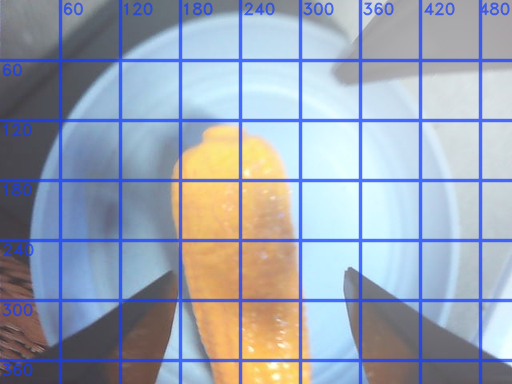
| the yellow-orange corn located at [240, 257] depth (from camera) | 152mm. |
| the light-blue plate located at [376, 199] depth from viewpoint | 274mm. |
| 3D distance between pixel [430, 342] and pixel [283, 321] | 86mm. |
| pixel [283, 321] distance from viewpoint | 156mm. |
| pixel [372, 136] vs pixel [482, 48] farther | Pixel [372, 136]. |
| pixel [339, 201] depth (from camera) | 253mm. |
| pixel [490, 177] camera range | 348mm. |
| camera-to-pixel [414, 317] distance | 88mm. |
